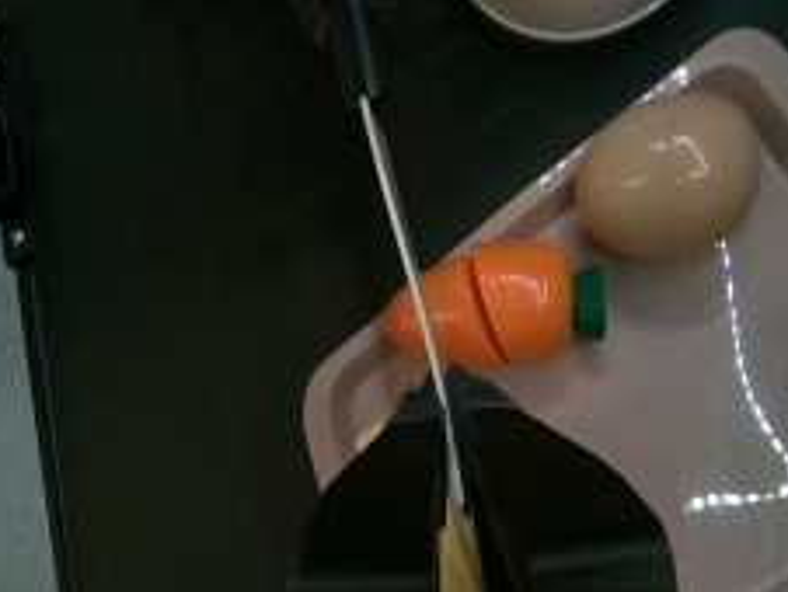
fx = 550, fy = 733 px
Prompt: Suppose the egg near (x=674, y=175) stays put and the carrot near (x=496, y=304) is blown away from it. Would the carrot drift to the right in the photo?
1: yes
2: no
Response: 2

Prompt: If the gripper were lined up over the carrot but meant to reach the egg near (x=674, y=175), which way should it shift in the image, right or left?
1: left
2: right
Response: 2

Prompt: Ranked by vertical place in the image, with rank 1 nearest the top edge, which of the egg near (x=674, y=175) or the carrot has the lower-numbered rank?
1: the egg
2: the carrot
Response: 1

